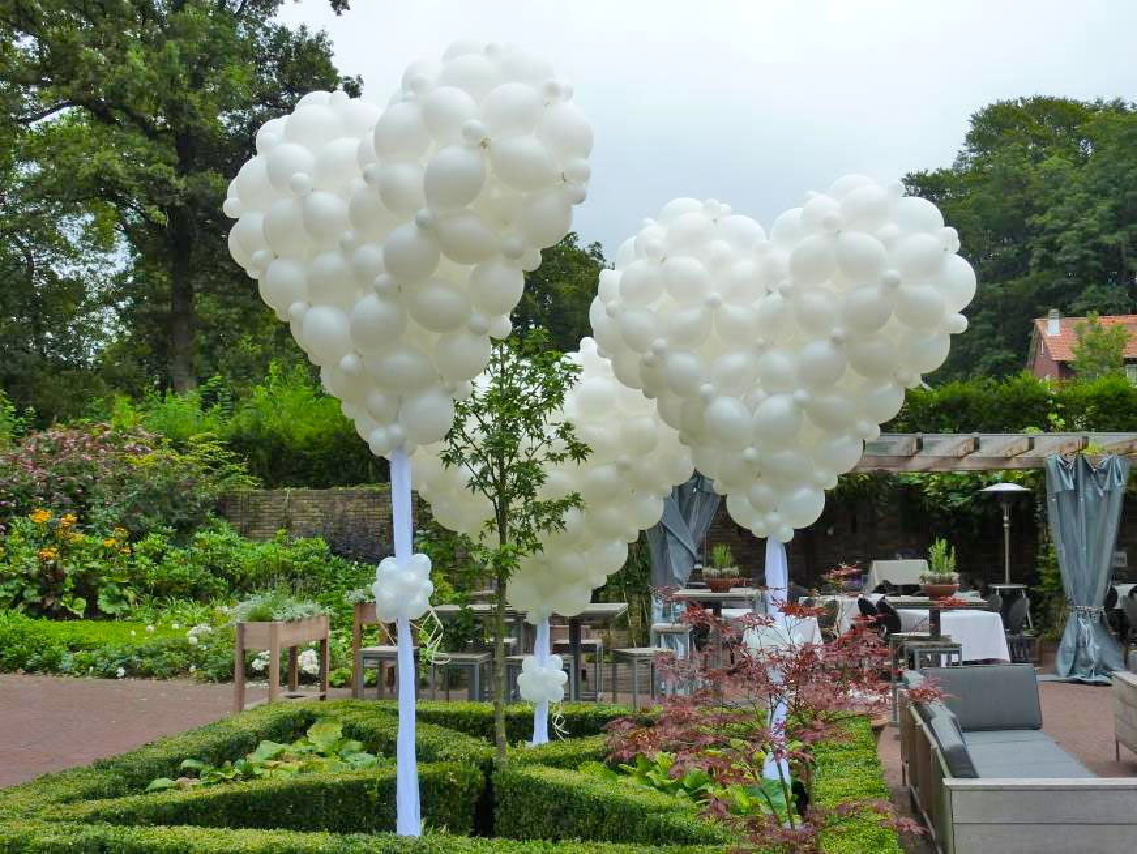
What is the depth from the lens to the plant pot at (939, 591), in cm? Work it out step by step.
Edge pixels: (921, 589), (958, 588)
Actual size parallel to the image plane ≈ 32.3 cm
Size in pixels = sqrt((958 - 921)^2 + (589 - 588)^2) = 37 px
Focal length ≈ 1160 px
Depth = focal length * actual size / size in pixels = 1160 * 32.3 / 37 = 1012.6 cm
